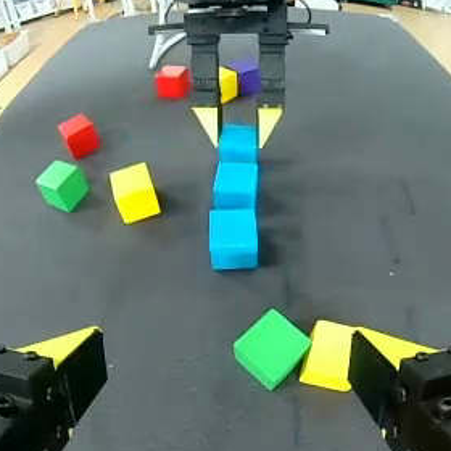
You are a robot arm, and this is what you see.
The green cube at pixel column 269, row 350 is not as close as the yellow cube at pixel column 137, row 202 to which side edge of the photo, left or right?
=> left
Quick one: tapping the green cube at pixel column 269, row 350 to move it farther from the red cube at pixel column 79, row 136. left or right side, as seen in the image?
=> left
Suppose the blue cube at pixel column 234, row 226 is rotated so it points at the red cube at pixel column 79, row 136. Does it then point left or right in the camera's view?
=> left
Suppose you tipped the photo onto its side so its top edge faced right. Which of the blue cube at pixel column 234, row 226 or the red cube at pixel column 79, row 136 would sit nearer the right edge?
=> the red cube
